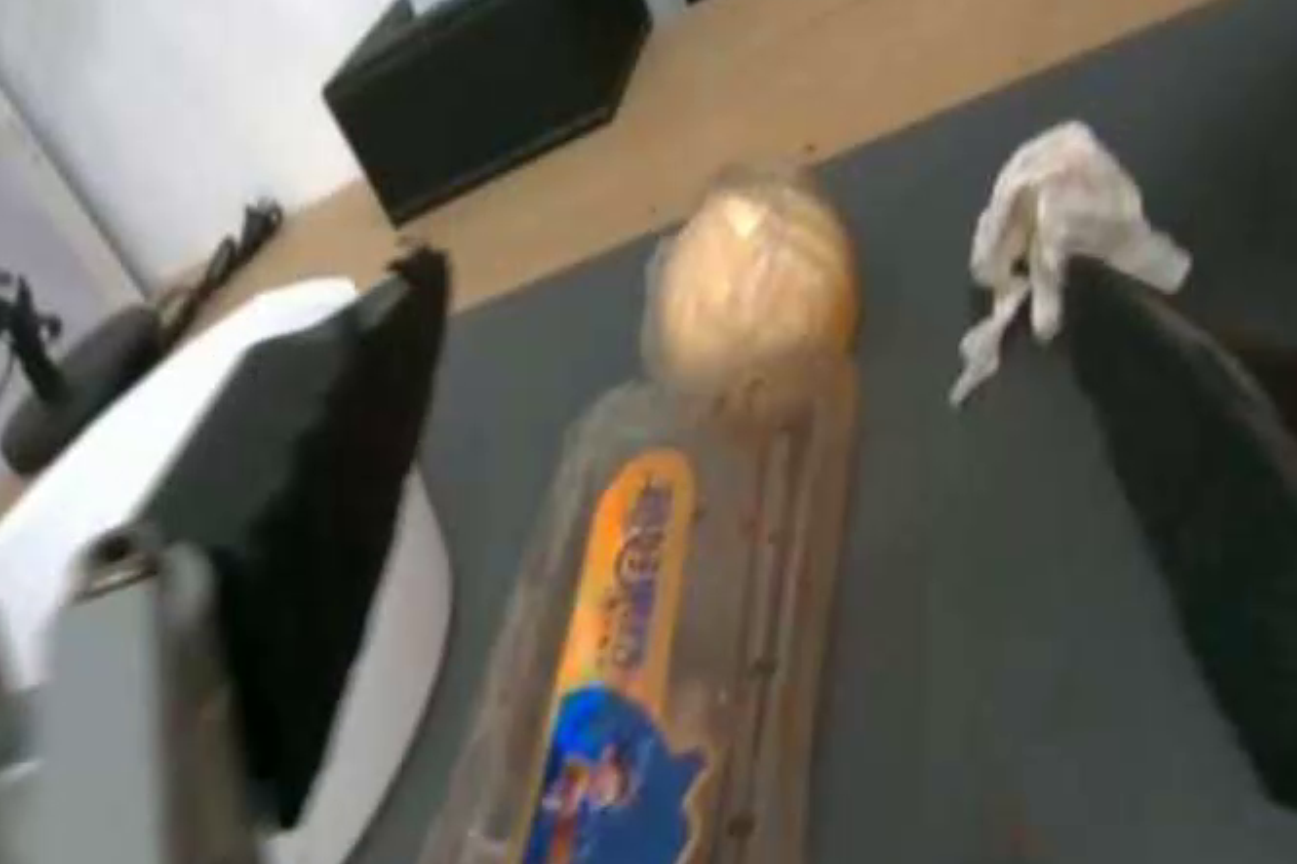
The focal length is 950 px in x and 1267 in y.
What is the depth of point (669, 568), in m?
0.273
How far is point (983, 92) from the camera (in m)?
0.434
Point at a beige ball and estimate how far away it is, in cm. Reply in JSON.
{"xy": [757, 277], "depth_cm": 33.9}
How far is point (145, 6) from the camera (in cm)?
84.1
